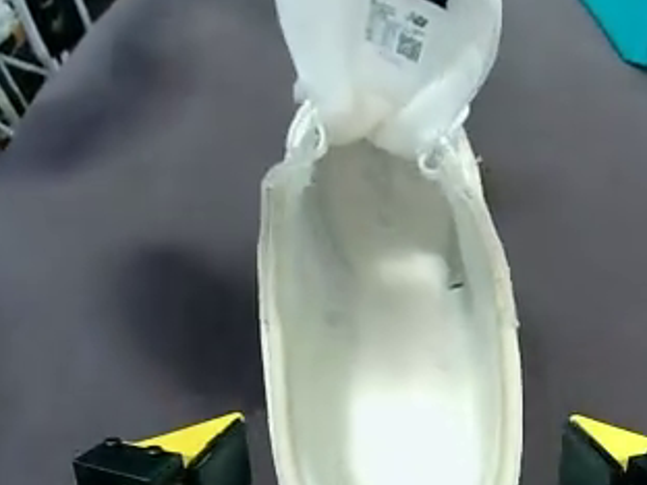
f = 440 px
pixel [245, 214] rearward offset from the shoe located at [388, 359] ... 78 mm
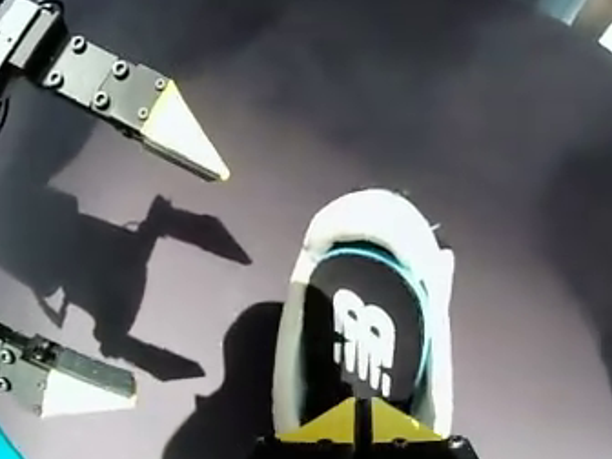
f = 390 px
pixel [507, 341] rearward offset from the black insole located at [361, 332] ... 59 mm
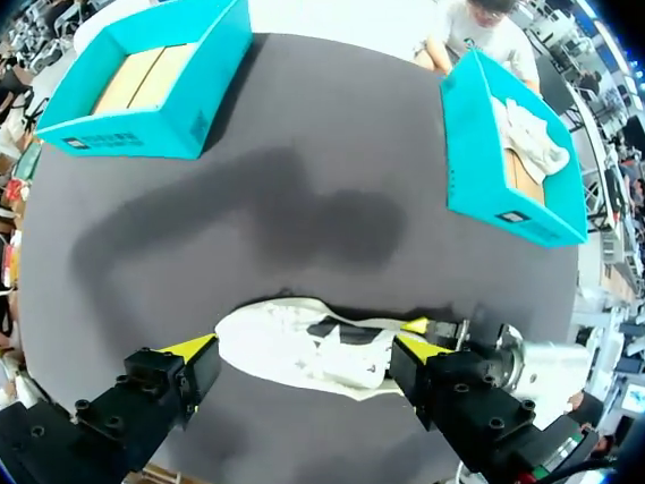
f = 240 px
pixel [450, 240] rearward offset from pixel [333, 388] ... 134 mm
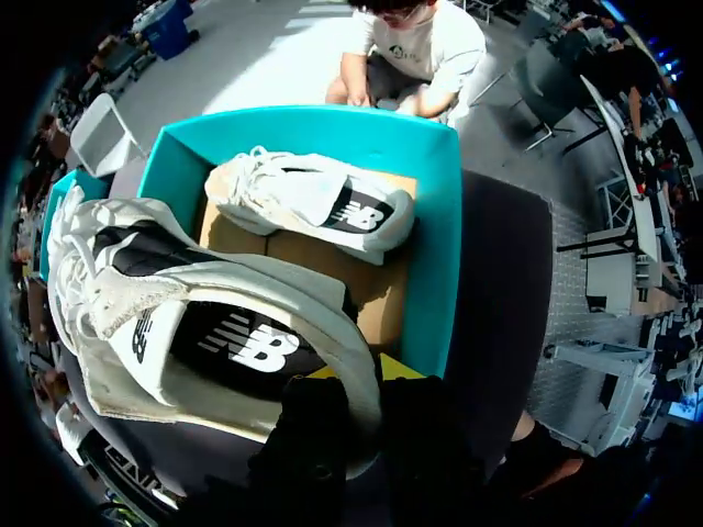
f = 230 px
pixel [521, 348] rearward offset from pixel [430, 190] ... 81 mm
